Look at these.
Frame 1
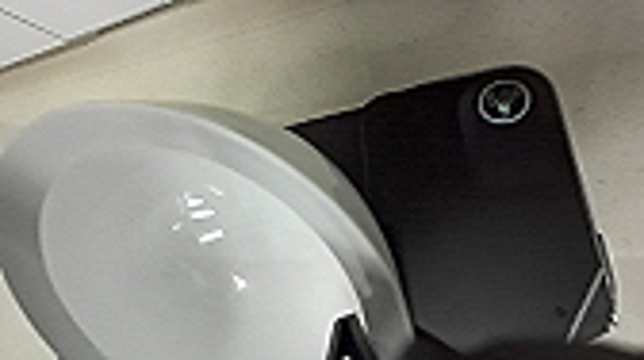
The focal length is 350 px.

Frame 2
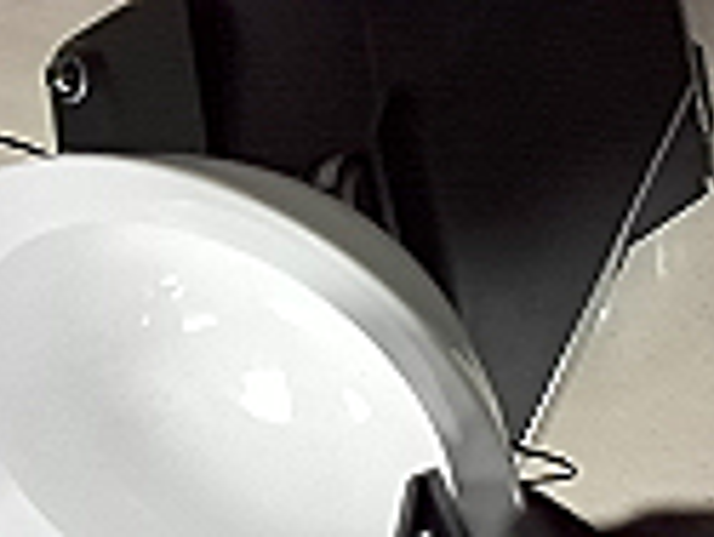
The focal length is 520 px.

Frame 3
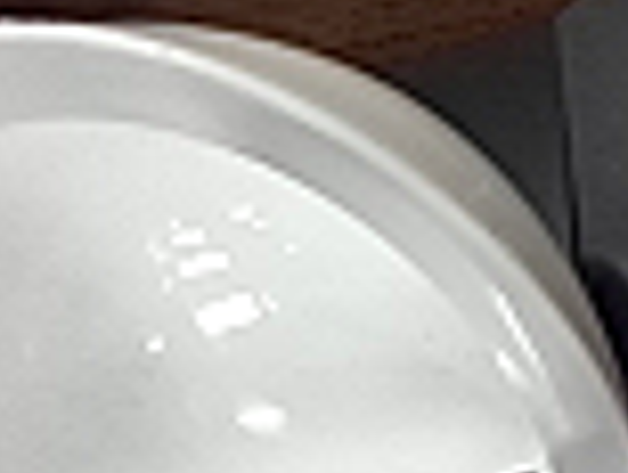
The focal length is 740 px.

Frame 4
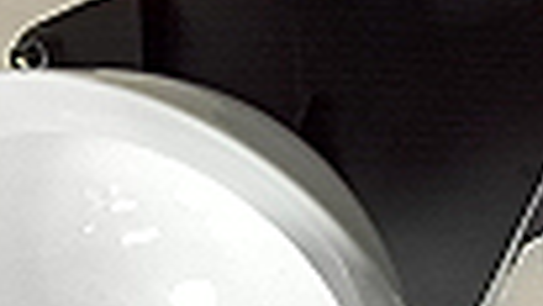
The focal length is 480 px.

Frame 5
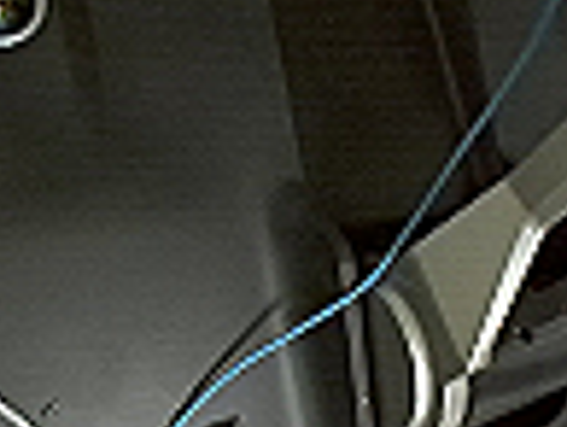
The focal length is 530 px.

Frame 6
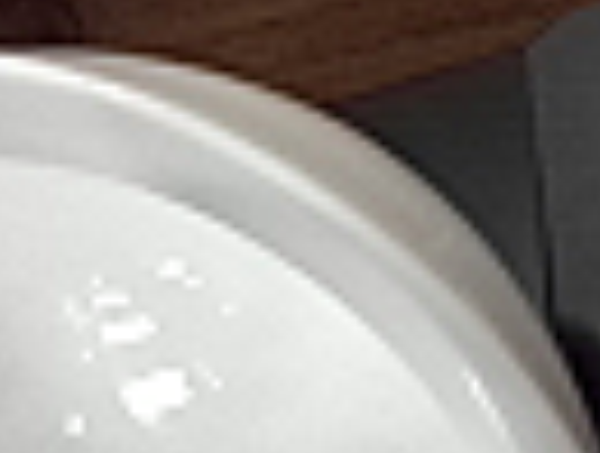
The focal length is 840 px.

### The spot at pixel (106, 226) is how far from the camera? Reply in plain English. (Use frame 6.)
Seen from the camera, the spot at pixel (106, 226) lies at a depth of 14.0 cm.

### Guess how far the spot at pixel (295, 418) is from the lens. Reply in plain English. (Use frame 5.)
The depth at the spot at pixel (295, 418) is 34.0 cm.

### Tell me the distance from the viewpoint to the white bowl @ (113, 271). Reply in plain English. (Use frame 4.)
Relative to the camera, the white bowl @ (113, 271) sits at a depth of 18.4 cm.

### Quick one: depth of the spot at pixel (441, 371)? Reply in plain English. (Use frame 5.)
The distance from the camera to the spot at pixel (441, 371) is 28.8 cm.

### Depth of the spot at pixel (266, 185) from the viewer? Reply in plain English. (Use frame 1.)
The image puts the spot at pixel (266, 185) at a depth of 16.8 cm.

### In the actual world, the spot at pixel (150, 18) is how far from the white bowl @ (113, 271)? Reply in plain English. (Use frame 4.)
From the spot at pixel (150, 18) to the white bowl @ (113, 271) it is 44.4 cm.

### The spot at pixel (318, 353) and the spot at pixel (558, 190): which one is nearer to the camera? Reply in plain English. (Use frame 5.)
Of the spot at pixel (318, 353) and the spot at pixel (558, 190), the lower depth value goes to the spot at pixel (558, 190).

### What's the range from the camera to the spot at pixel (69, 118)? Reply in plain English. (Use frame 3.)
Relative to the camera, the spot at pixel (69, 118) sits at a depth of 14.0 cm.

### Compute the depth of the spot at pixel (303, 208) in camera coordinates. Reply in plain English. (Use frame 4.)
The z-distance from the camera to the spot at pixel (303, 208) is 13.1 cm.

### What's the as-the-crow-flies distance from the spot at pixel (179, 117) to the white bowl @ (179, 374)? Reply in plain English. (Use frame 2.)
The distance from the spot at pixel (179, 117) to the white bowl @ (179, 374) is 42.2 cm.

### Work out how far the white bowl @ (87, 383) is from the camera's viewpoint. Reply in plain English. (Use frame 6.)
The range from the camera to the white bowl @ (87, 383) is 16.0 cm.

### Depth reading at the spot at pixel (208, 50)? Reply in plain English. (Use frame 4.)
The estimated depth of the spot at pixel (208, 50) from the camera is 55.8 cm.

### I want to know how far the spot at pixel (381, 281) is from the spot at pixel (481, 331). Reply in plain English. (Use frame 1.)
The estimated distance from the spot at pixel (481, 331) to the spot at pixel (381, 281) is 26.8 cm.

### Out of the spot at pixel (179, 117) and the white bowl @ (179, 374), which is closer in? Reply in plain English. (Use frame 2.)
The spot at pixel (179, 117) and the white bowl @ (179, 374) differ in depth, and the closer of them is the white bowl @ (179, 374).

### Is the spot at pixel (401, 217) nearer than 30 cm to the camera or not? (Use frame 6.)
Yes.

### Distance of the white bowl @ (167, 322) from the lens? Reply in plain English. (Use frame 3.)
The estimated depth of the white bowl @ (167, 322) from the camera is 17.5 cm.

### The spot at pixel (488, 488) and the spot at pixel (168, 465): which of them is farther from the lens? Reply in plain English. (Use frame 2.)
Of the spot at pixel (488, 488) and the spot at pixel (168, 465), the camera is farther from the spot at pixel (168, 465).

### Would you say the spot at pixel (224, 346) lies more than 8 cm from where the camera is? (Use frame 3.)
Yes.

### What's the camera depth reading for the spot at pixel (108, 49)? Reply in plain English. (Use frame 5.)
The camera sees the spot at pixel (108, 49) at a depth of 33.1 cm.

